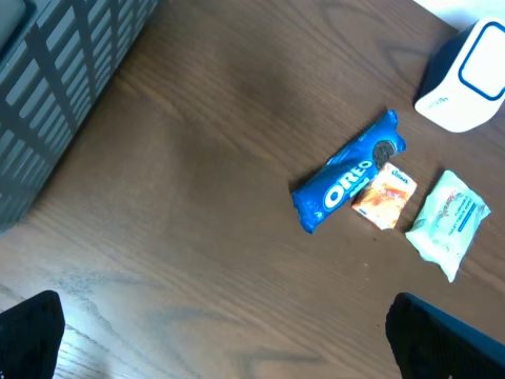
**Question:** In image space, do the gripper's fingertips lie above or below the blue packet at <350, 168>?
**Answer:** The gripper's fingertips appear below the blue packet at <350, 168> in the picture.

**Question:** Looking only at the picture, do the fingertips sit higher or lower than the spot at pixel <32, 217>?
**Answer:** In the picture, the fingertips appear lower than the spot at pixel <32, 217>.

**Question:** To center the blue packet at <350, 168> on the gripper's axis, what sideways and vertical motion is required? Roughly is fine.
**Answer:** Move the gripper 0.15 m to the right and 0.09 m down.

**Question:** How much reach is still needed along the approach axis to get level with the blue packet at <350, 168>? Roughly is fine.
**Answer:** 0.31 m.

